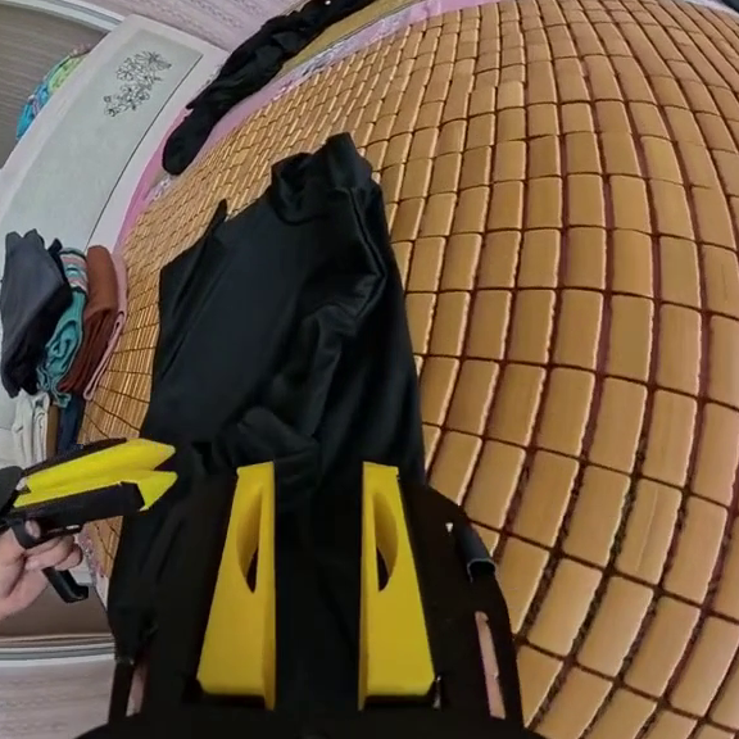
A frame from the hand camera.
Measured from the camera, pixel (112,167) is 1.056 m away.
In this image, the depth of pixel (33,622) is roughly 0.876 m.
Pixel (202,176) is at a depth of 0.619 m.
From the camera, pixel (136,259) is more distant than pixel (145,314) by 0.224 m.
